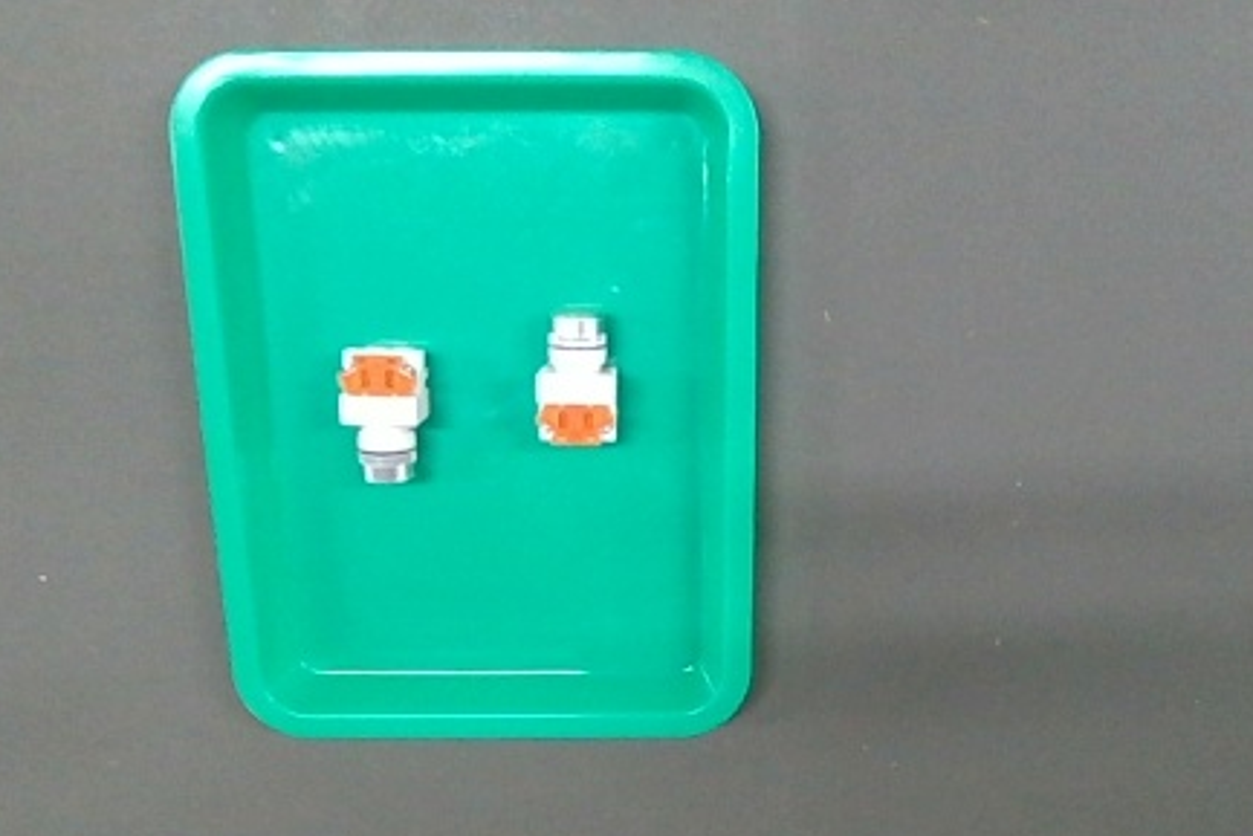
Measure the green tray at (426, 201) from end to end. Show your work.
True span ≈ 33.1 cm
Opposite edges: (464, 53), (464, 736)
Apparent span = 736 − 53 = 683 px
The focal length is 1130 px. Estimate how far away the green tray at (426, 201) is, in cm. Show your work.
Depth = focal length × true span / apparent span = 1130 × 33.1 / 683 = 54.8 cm
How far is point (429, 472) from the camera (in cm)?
56.9
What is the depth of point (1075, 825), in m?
0.630
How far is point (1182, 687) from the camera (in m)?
0.608
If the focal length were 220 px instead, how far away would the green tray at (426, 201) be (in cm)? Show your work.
Depth = focal length × true span / apparent span = 220 × 33.1 / 683 = 10.7 cm
